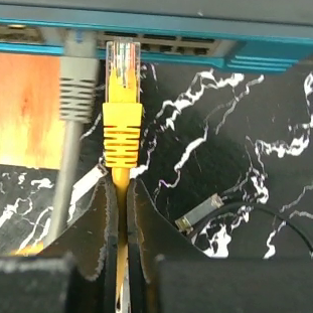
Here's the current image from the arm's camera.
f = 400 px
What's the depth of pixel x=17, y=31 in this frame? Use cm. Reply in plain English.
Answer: In camera coordinates, pixel x=17, y=31 has a depth of 14.1 cm.
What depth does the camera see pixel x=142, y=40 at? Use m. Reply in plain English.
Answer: In camera coordinates, pixel x=142, y=40 has a depth of 0.140 m.
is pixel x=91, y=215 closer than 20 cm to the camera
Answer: Yes.
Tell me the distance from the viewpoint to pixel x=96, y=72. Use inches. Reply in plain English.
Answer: The z-distance from the camera to pixel x=96, y=72 is 5.2 in.
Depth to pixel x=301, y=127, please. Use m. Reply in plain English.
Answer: The camera sees pixel x=301, y=127 at a depth of 0.474 m.
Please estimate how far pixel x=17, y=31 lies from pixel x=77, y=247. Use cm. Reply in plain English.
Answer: A string stretched from pixel x=17, y=31 to pixel x=77, y=247 would measure 9.4 cm.
